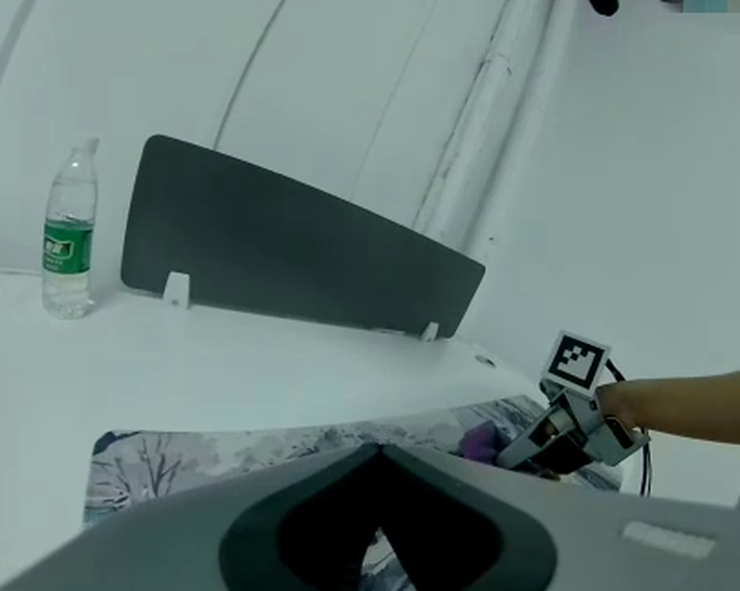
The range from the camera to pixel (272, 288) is 19 in.
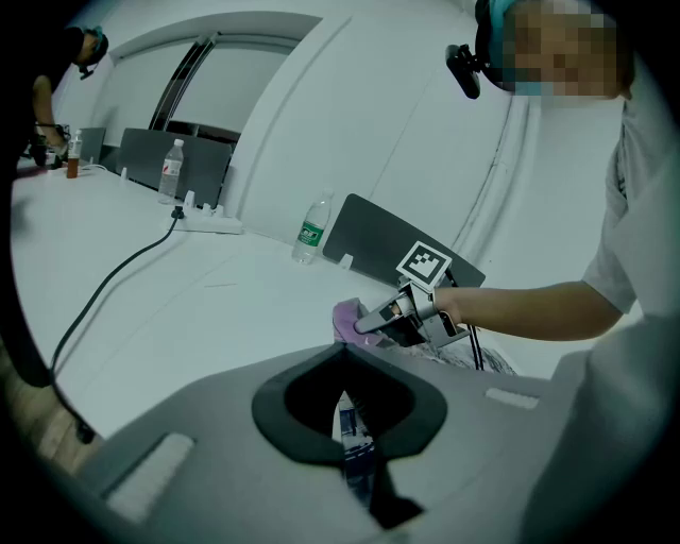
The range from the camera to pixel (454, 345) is 16 in.
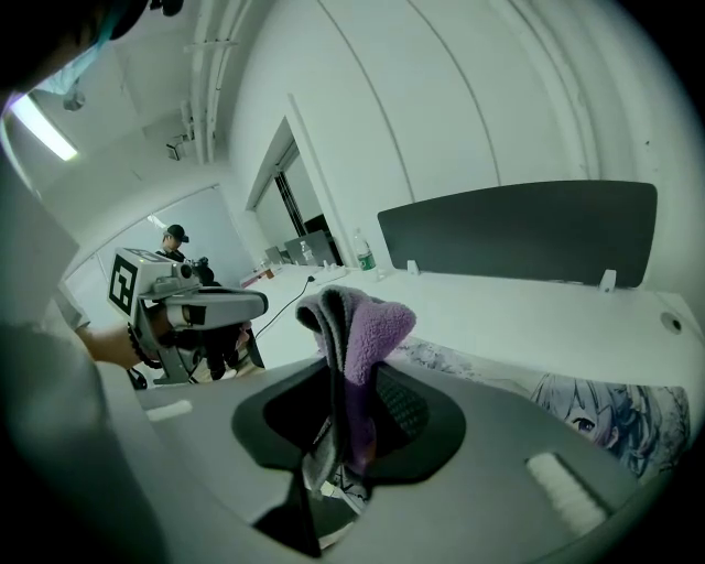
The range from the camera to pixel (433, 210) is 17 in.
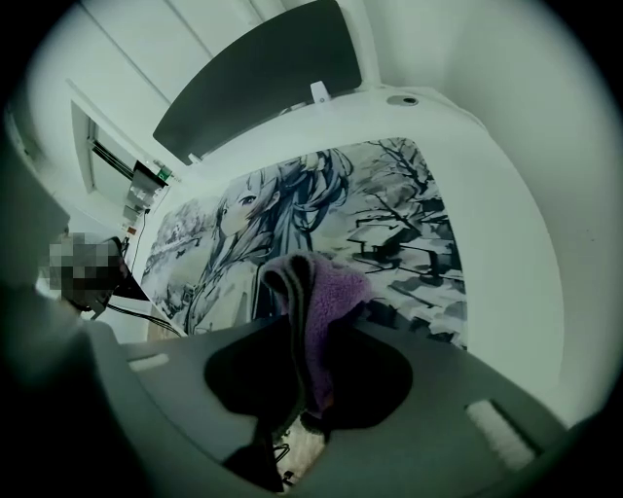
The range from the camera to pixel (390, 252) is 5 in.
